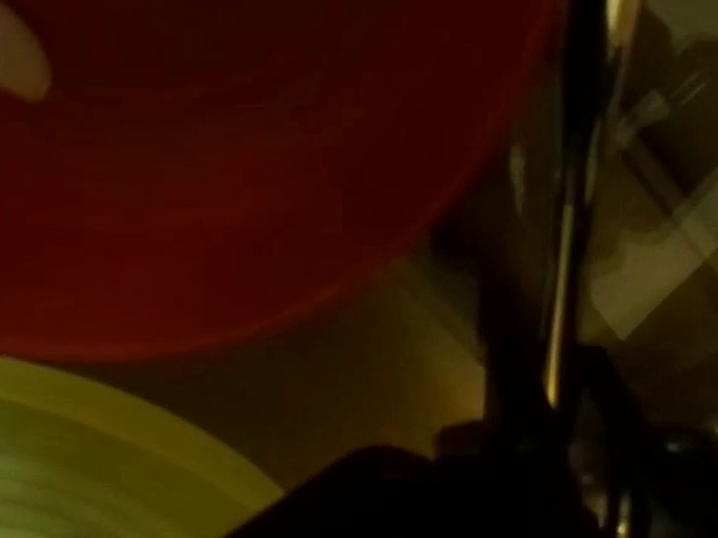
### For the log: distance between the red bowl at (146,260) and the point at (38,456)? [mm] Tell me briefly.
roughly 74 mm

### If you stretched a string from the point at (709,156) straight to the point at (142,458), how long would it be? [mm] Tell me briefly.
Approximately 165 mm.

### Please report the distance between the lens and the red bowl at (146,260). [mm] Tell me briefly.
Somewhere near 138 mm.

